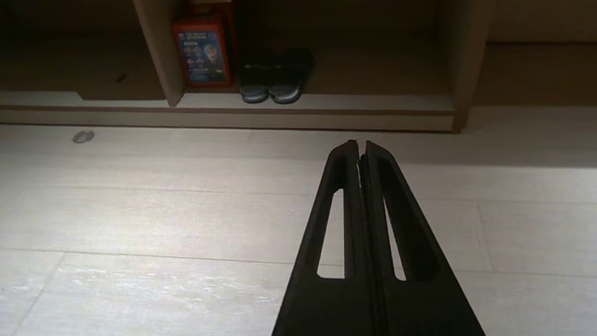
[request] the depth at the surface at (255, 60)?
[A] 133 inches [B] 82 inches [C] 50 inches [D] 215 inches
[reply] C
[request] Tell me the distance from the viewpoint to the surface at (456, 136).
[A] 44 inches [B] 23 inches [C] 83 inches [D] 155 inches
[reply] A
[request] Estimate the camera's range to the surface at (336, 53).
[A] 27 inches [B] 53 inches
[reply] B
[request] Does the surface at (550, 228) fall at a range of less than 22 inches from the camera?
[A] No [B] Yes
[reply] A
